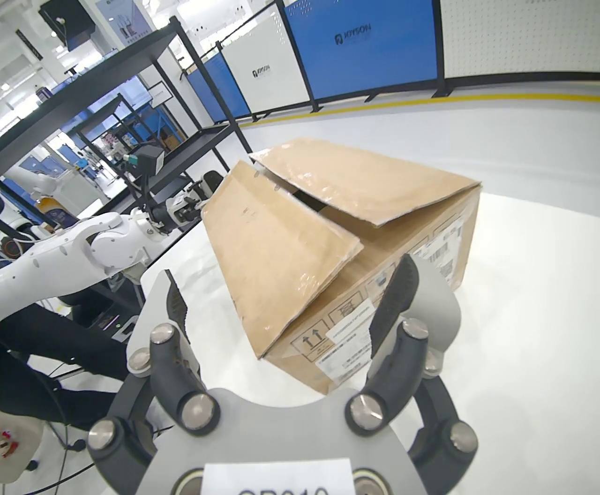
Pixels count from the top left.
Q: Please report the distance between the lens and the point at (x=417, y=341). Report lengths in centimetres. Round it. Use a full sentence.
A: The depth of the point at (x=417, y=341) is 7 cm.
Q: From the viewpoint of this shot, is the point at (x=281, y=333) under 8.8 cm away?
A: No
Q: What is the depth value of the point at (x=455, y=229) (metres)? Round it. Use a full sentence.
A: The point at (x=455, y=229) lies at roughly 0.21 m from the camera.
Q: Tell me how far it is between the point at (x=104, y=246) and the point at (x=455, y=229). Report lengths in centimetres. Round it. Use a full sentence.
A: The vector from the point at (x=104, y=246) to the point at (x=455, y=229) has a length of 53 cm.
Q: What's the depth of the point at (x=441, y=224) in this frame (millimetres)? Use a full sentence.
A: The z-distance from the camera to the point at (x=441, y=224) is 196 mm.
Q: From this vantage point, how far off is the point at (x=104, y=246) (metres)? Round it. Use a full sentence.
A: The distance between the lens and the point at (x=104, y=246) is 0.40 m.
